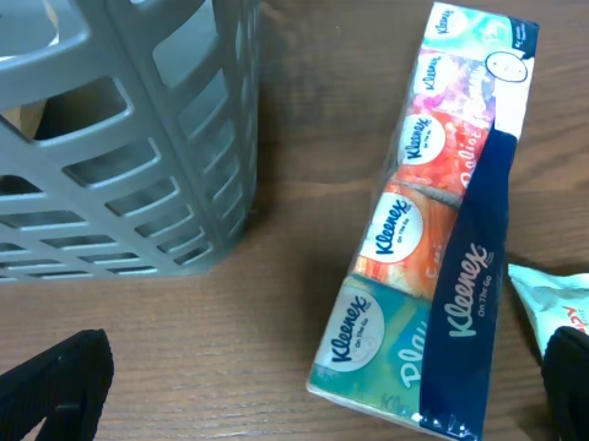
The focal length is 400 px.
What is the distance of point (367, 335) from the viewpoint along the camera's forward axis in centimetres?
16.9

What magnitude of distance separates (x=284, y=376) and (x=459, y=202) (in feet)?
0.432

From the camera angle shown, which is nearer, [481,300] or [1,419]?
[1,419]

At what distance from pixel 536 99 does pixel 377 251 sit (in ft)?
0.704

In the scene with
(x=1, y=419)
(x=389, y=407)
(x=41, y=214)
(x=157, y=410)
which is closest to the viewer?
(x=1, y=419)

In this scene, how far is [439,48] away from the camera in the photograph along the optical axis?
24.4cm

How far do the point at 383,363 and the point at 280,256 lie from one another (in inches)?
4.12

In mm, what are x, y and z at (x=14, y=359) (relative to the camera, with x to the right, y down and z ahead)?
(-154, 77, 234)

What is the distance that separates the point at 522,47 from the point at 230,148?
21.1 centimetres

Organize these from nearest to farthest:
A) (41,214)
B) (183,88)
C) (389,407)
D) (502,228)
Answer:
(183,88) < (41,214) < (389,407) < (502,228)

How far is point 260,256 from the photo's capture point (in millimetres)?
251

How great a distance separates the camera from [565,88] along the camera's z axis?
0.295 meters

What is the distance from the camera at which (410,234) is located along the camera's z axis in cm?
18.5

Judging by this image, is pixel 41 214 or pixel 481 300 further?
pixel 481 300

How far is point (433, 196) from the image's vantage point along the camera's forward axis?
0.194 m

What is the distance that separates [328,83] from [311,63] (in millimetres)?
27

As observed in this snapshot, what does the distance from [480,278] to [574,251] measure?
112 mm

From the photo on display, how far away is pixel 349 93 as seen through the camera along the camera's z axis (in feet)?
0.999

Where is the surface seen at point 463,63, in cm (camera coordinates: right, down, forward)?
(10.4, -9.7, 23.5)

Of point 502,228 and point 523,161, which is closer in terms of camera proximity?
point 502,228

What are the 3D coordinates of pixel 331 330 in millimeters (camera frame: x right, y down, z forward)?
(17, 48, 172)

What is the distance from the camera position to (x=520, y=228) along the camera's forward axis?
24.6 centimetres

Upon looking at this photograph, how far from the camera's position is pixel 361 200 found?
263mm
